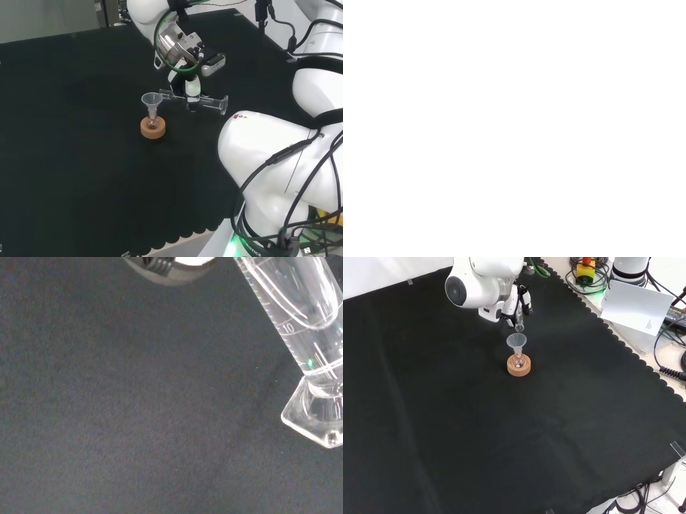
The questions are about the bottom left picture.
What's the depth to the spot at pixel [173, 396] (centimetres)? 27.6
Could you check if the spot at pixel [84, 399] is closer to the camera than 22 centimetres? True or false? False
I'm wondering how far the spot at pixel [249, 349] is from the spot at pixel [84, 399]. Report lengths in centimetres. 14.4
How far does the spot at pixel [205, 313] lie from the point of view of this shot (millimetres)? 262
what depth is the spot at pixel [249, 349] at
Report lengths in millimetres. 266
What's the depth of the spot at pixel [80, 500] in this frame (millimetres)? 297
